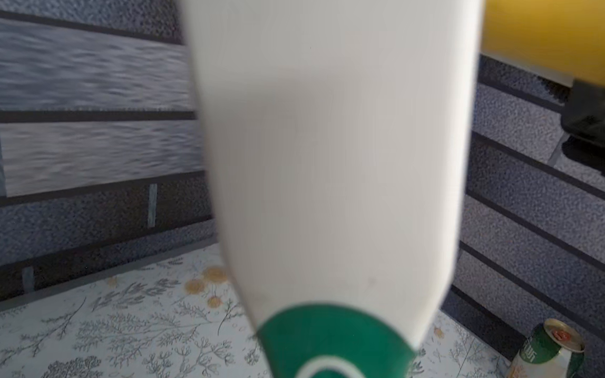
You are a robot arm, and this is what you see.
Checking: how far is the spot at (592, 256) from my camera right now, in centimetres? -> About 50.7 centimetres from the camera.
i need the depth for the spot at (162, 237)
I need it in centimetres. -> The spot at (162, 237) sits about 59.8 centimetres away.
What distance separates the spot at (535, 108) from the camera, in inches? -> It's 21.1 inches away.
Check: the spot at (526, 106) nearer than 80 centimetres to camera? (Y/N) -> Y
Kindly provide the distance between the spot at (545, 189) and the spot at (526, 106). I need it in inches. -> Roughly 5.0 inches.
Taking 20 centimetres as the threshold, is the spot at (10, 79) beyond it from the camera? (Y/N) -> Y
